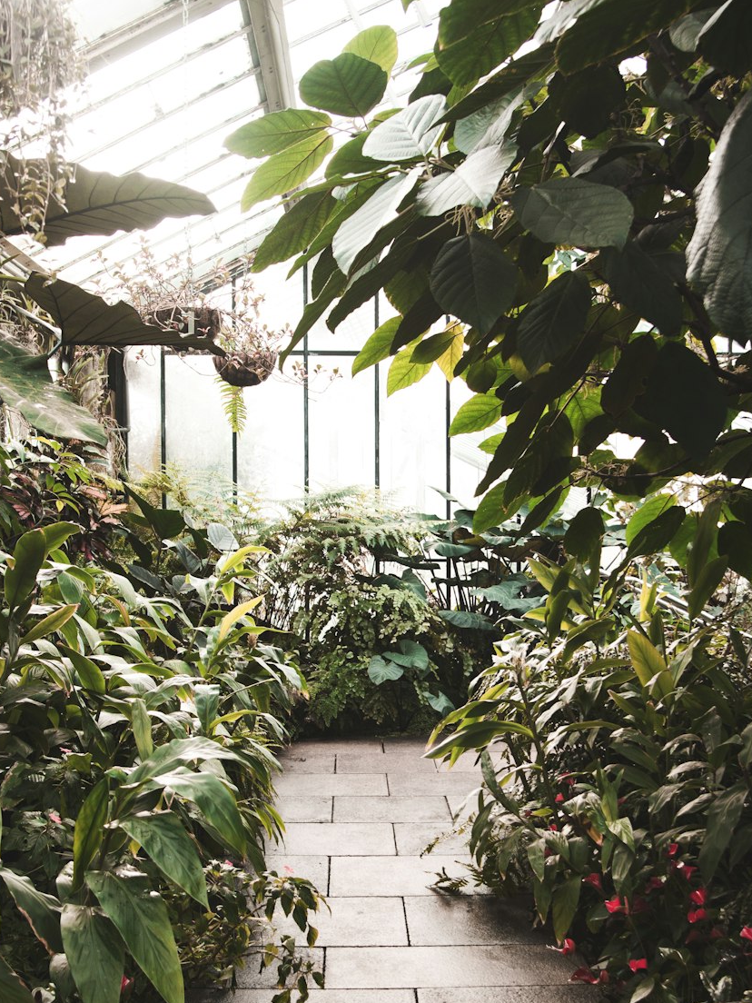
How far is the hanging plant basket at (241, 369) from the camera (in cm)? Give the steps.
Endpoints: (214, 367), (277, 357)
Actual size ≈ 33.6 cm
Apparent size = √((277 - 214)² + (367 - 357)²) = 64 px
Focal length ≈ 870 px
Distance = focal length · actual size / apparent size = 870 · 33.6 / 64 = 456.8 cm
